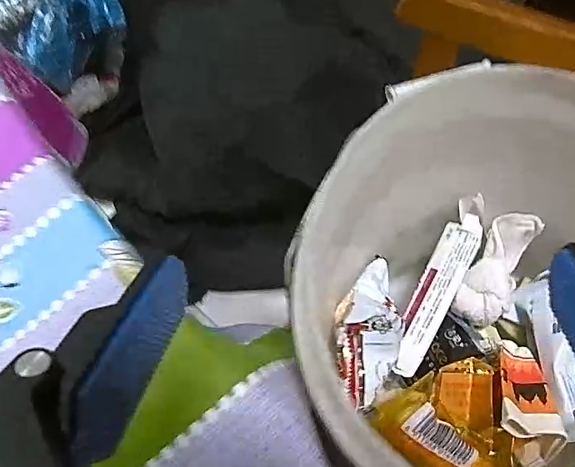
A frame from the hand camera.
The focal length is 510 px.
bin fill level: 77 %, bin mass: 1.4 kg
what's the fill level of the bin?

The bin fill level is 77 %.

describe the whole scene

A whitish round bin on the right holds crumpled wrappers, a long white and dark red box, a knotted white wad and a shiny orange-gold packet with a barcode. On the left is a cloth with purple, blue, lilac and green areas and white dotted lines, with black fabric behind. Dark blue gripper fingertips show at the left and right edges.

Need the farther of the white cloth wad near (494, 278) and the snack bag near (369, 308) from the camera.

The white cloth wad

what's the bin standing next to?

It's next to a multicolored patterned cloth, with dark fabric behind it.

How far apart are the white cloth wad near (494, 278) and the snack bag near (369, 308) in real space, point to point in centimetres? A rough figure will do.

Approximately 12 cm

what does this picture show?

A gripper camera view looking down into a pale round bin of wrappers and other trash, next to a colorful patterned fabric.

